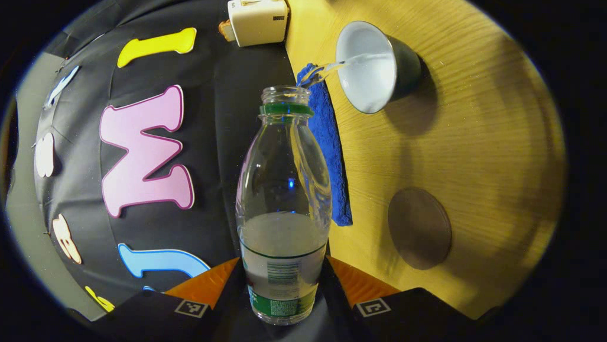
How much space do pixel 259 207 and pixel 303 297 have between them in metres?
0.09

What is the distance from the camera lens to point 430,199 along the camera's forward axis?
13.9 centimetres

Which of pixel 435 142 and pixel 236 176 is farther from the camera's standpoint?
pixel 236 176

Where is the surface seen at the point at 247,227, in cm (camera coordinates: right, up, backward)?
(-3.0, -3.6, -9.8)

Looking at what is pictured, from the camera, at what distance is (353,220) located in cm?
32.3

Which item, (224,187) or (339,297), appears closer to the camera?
(339,297)

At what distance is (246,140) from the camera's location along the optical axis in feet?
1.42

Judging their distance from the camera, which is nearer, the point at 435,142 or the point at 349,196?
the point at 435,142

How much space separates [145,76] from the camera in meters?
0.34

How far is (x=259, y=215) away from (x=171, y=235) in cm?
43.3

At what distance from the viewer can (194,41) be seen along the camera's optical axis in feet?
1.25

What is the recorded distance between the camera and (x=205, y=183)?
39.6cm

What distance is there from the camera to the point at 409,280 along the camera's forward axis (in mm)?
160

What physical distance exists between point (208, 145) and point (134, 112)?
263mm

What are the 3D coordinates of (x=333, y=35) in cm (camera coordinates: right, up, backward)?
(5.9, 24.4, -22.7)

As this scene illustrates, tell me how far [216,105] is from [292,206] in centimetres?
43.2

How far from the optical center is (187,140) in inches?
15.22
